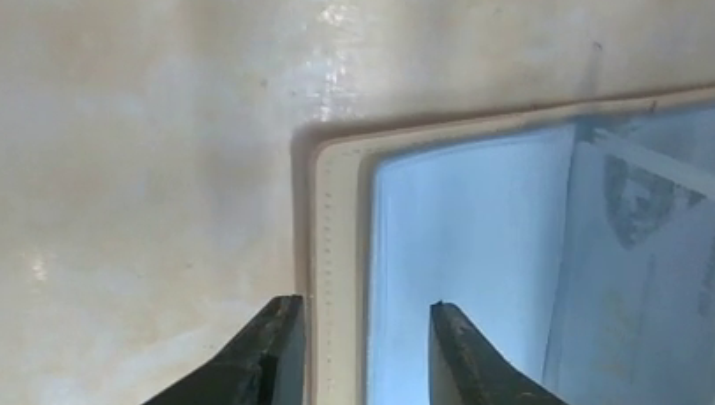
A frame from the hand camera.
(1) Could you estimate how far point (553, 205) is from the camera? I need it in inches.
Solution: Close to 8.0 in.
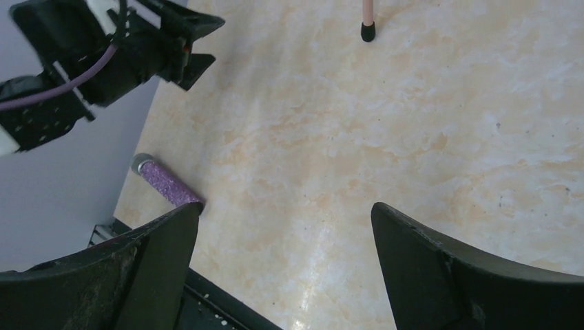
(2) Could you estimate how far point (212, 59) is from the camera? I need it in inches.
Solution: Close to 19.7 in.
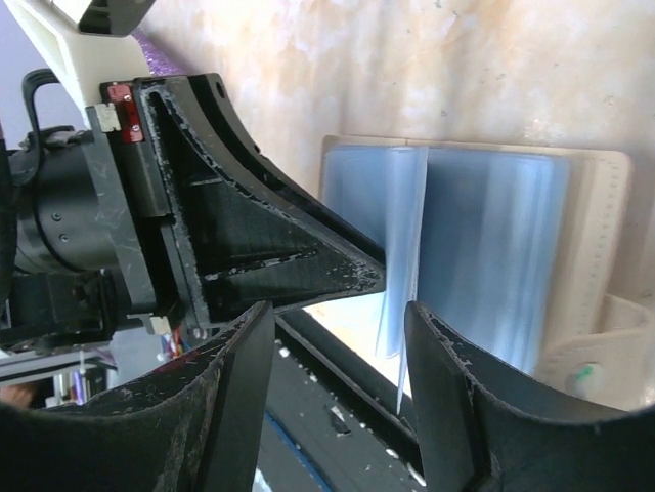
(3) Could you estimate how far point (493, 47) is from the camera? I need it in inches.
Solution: Close to 6.5 in.
